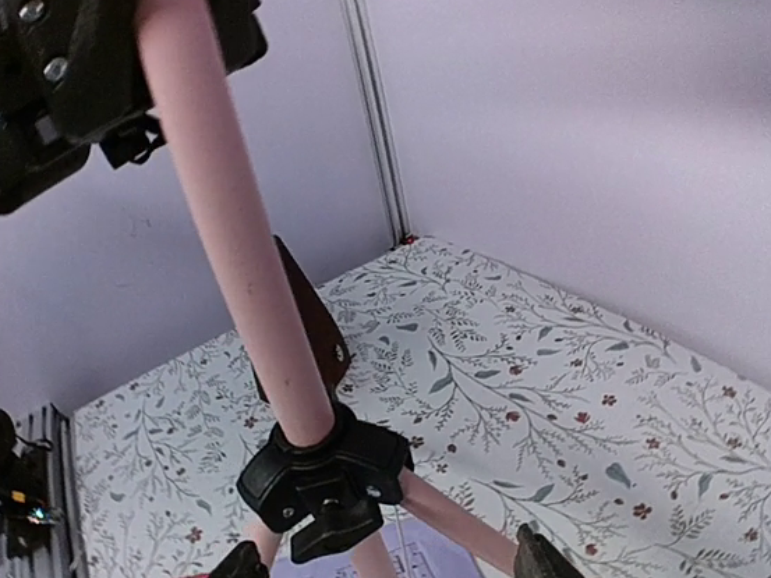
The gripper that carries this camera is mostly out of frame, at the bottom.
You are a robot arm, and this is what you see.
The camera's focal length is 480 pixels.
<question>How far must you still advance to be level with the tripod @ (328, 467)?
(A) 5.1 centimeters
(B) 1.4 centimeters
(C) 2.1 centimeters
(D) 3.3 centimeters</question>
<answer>(A)</answer>
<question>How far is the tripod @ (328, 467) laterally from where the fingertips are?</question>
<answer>1.9 centimeters to the left</answer>
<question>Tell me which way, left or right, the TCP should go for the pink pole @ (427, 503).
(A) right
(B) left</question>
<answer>(A)</answer>
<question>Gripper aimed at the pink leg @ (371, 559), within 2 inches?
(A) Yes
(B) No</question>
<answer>(B)</answer>
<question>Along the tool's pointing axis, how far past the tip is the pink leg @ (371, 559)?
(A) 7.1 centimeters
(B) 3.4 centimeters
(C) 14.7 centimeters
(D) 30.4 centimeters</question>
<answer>(A)</answer>
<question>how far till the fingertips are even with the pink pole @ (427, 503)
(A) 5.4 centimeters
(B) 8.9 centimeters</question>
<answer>(A)</answer>
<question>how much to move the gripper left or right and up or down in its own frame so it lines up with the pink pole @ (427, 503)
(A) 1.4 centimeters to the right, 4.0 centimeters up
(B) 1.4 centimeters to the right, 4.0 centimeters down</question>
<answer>(B)</answer>
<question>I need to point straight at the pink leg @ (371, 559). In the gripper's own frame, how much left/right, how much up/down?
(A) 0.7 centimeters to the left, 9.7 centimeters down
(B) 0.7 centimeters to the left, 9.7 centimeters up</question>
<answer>(A)</answer>
